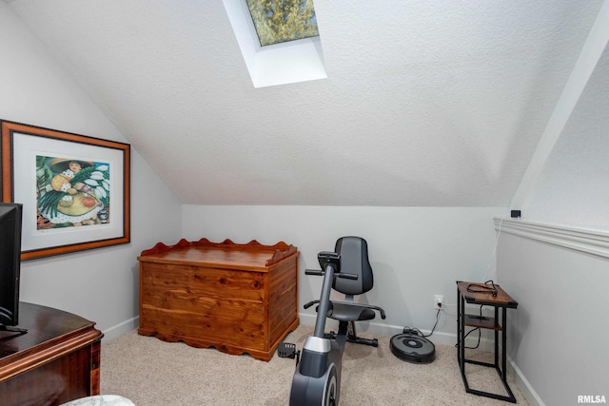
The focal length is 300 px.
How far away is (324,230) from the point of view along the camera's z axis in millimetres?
2988

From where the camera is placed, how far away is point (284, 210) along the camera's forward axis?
3.13 m

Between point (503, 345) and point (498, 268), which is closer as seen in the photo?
point (503, 345)

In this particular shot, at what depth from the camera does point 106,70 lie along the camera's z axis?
221cm

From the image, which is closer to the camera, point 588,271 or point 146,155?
point 588,271

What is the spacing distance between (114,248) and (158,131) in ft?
3.69

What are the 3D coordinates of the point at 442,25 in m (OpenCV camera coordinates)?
(0.73, -0.94, 1.57)

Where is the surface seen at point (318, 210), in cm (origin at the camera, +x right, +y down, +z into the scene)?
(14, 8, 301)

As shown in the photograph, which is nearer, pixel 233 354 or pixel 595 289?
pixel 595 289

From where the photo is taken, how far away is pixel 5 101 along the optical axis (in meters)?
1.92

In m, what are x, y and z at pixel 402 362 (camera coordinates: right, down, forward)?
(0.77, 1.24, 2.31)

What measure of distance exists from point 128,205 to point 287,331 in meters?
1.87

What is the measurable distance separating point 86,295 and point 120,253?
0.43 meters

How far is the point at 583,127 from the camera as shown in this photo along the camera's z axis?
1.53 meters

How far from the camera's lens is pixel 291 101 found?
6.94 feet

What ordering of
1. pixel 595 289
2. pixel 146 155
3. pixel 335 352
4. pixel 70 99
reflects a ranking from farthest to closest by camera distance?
pixel 146 155
pixel 70 99
pixel 335 352
pixel 595 289

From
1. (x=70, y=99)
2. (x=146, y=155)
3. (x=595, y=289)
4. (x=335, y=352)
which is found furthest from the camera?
(x=146, y=155)

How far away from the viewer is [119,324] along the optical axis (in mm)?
2734

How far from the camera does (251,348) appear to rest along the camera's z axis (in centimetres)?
239

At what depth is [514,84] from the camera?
1723 mm

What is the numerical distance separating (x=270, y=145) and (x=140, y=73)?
1074 mm

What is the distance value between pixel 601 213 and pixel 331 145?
163 cm

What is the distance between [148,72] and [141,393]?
2180 millimetres
